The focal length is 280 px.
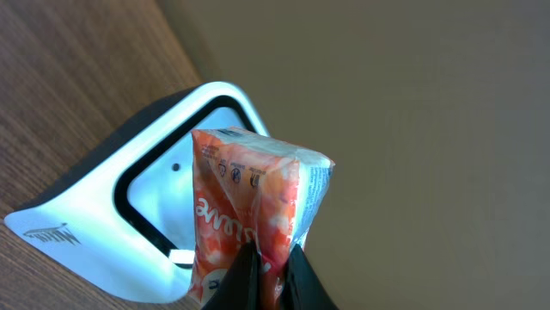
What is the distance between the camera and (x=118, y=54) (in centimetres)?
20.4

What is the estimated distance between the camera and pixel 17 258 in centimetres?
14.8

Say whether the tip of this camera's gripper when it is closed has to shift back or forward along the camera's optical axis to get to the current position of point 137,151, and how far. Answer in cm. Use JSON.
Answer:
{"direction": "forward", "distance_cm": 4.0}

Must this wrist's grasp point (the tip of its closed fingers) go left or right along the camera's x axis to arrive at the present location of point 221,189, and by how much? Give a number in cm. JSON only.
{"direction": "left", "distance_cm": 1.8}

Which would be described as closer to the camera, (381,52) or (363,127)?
(381,52)

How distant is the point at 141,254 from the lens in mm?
140

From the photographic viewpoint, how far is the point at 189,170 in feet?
0.503

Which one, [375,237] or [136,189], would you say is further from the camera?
[375,237]

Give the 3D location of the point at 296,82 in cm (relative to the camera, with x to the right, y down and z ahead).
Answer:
(2.0, -6.0, 23.3)

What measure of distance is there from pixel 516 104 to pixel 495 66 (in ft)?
0.104

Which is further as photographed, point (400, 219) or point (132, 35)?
point (400, 219)

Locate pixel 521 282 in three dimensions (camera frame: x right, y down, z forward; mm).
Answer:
(245, 126, 272)

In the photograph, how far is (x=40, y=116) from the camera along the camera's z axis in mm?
162

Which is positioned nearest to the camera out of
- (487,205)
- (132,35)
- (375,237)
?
(132,35)

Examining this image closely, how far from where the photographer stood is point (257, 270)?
8.1cm

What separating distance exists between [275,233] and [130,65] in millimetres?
192

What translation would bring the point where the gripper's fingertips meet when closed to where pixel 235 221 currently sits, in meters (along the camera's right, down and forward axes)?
(-0.013, -0.010, 0.006)

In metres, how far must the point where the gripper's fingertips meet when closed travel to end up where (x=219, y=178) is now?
0.032

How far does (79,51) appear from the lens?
0.182m

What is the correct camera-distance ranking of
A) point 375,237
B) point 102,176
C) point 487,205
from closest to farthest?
point 102,176
point 487,205
point 375,237

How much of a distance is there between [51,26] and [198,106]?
0.363ft

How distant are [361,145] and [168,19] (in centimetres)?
20.1

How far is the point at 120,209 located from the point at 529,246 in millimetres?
322

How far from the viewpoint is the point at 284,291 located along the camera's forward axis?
80 millimetres

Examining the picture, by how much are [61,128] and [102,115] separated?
27 millimetres

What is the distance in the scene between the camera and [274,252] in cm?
8.1

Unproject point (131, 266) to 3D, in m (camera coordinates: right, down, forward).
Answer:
(-0.072, 0.057, 0.141)
